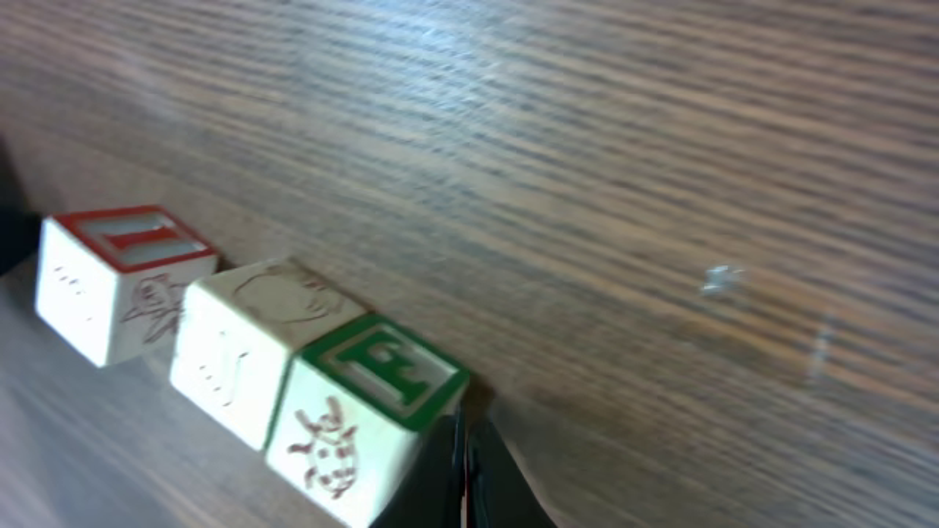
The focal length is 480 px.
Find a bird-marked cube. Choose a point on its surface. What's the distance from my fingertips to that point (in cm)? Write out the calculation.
Where the fingertips would meet: at (464, 437), depth: about 9.5 cm
Bird-marked cube: at (122, 255), depth: about 12.1 cm
Ahead = object depth - fingertip depth = 12.1 - 9.5 = 2.6 cm
Right of the fingertips: about -8.7 cm
Down from the fingertips: about -3.7 cm
Distance = sqrt(ahead^2 + right^2 + down^2) = sqrt(2.6^2 + (-8.7)^2 + (-3.7)^2) = 9.8 cm
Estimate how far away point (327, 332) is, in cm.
11.0
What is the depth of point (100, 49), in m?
0.144
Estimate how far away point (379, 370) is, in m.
0.104
